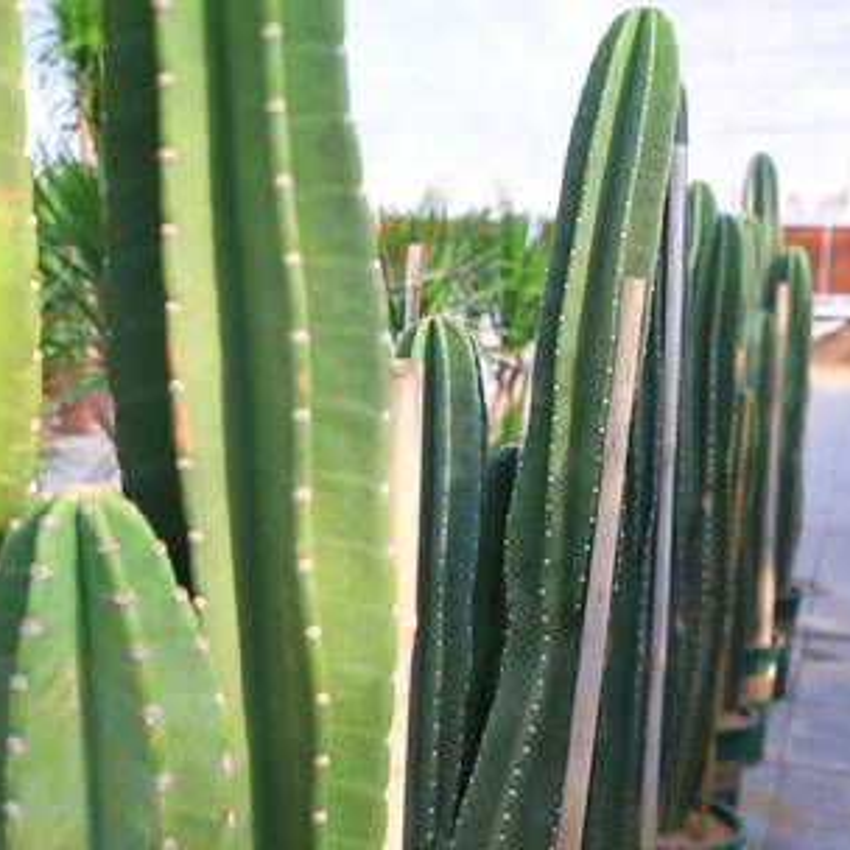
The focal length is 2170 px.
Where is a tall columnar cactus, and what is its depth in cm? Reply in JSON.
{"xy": [706, 507], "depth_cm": 423.0}
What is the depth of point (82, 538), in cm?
265.3
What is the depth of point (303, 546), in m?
2.744
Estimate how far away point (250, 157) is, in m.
2.712
